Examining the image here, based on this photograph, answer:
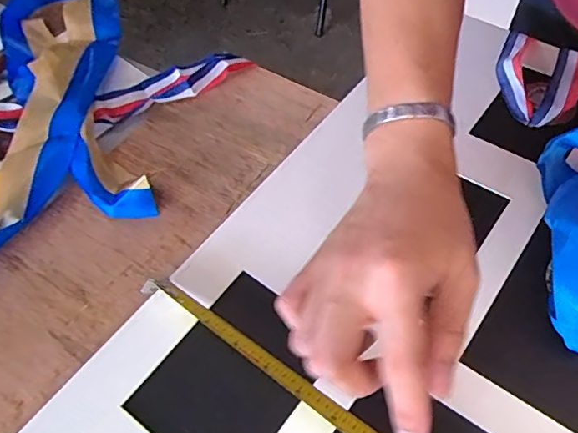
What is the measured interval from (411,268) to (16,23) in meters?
0.521

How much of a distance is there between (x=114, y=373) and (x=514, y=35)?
1.377ft

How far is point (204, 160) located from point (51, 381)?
0.610ft

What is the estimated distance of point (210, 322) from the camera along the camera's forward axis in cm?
34.6

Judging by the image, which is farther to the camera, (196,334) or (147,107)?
(147,107)

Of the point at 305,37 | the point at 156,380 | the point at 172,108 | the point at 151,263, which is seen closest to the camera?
the point at 156,380

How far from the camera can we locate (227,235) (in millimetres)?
387

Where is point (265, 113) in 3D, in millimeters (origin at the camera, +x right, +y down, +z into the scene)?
(-19, -89, 455)

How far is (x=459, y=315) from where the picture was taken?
0.255 m

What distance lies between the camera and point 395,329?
23.8 centimetres

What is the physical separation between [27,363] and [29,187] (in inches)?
5.63

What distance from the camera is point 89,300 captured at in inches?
15.13

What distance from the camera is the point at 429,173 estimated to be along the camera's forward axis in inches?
11.22

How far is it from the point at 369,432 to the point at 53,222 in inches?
11.29

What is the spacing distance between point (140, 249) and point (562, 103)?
335 mm

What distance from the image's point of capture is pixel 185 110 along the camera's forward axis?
0.472 metres

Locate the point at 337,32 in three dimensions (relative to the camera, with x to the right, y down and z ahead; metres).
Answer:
(0.168, -0.635, 1.773)

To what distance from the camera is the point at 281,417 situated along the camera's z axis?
30.9cm

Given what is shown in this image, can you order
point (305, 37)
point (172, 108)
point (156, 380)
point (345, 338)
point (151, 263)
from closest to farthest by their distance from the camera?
point (345, 338)
point (156, 380)
point (151, 263)
point (172, 108)
point (305, 37)

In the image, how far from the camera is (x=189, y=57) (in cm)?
194.0

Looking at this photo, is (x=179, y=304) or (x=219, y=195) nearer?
(x=179, y=304)

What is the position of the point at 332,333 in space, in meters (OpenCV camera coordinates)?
(0.021, 0.055, 0.247)

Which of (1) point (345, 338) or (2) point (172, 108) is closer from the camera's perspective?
(1) point (345, 338)
